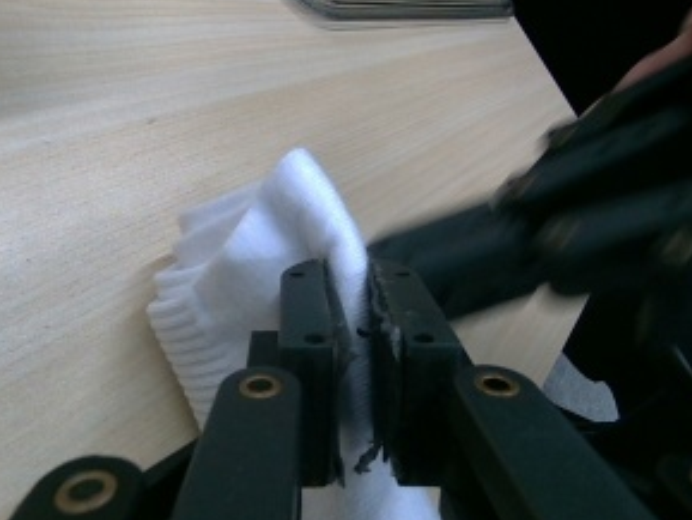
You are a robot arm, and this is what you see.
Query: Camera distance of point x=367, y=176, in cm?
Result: 24.6
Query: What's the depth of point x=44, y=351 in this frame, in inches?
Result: 5.0
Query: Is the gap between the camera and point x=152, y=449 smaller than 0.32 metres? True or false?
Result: true
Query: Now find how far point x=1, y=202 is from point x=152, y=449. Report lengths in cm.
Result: 7.8
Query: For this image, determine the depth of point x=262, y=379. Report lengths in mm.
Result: 69
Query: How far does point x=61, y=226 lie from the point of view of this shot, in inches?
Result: 5.5
